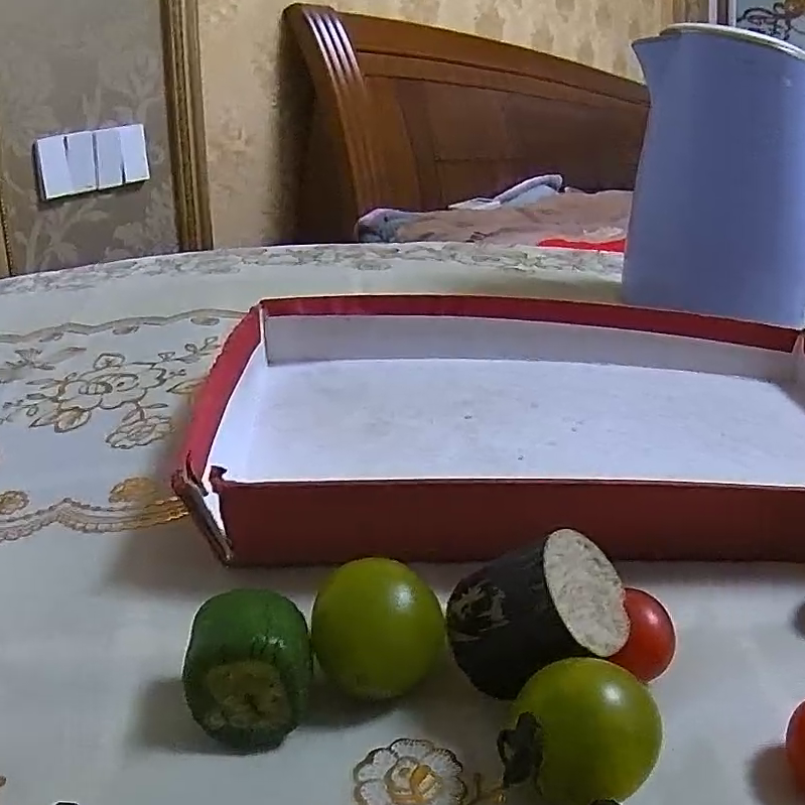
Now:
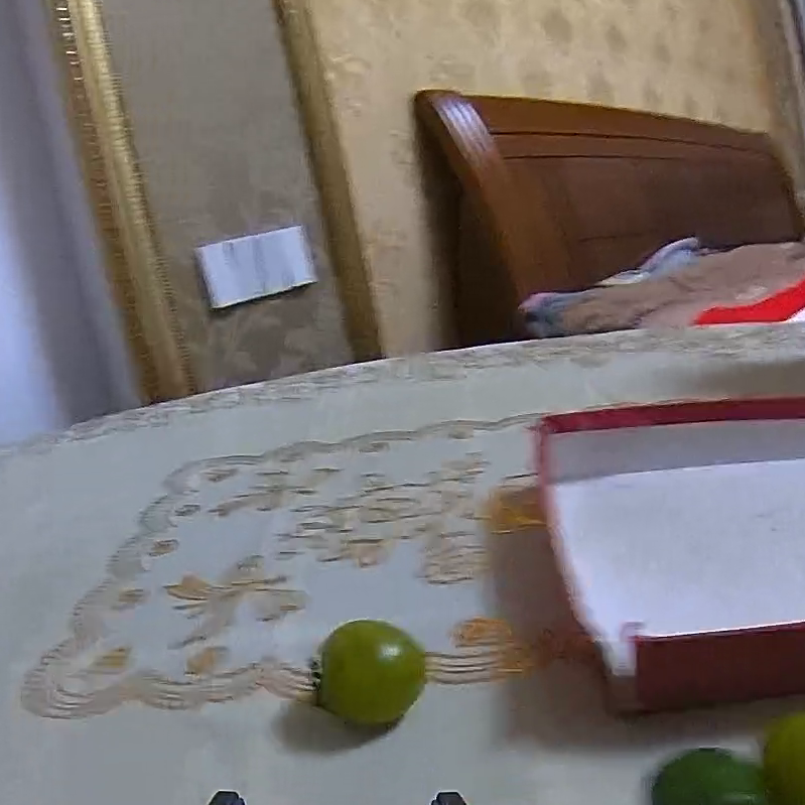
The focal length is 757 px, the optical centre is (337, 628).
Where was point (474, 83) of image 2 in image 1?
[352, 1]
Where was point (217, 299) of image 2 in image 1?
[47, 191]
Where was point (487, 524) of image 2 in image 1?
[186, 398]
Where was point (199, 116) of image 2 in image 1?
[58, 12]
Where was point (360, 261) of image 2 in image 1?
[201, 163]
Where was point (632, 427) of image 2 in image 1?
[353, 314]
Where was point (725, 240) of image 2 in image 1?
[593, 183]
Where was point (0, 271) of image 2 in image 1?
out of view
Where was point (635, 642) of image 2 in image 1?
[219, 486]
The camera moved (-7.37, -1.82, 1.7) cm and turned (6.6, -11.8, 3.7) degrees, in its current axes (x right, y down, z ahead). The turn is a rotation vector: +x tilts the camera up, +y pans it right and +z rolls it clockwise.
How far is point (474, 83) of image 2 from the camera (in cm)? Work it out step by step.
In image 1: (352, 1)
Lens distortion: too large to triangulate
Depth ≈ 114.9 cm
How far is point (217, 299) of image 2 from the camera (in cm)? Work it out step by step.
In image 1: (47, 191)
Lens distortion: too large to triangulate
Depth ≈ 94.2 cm
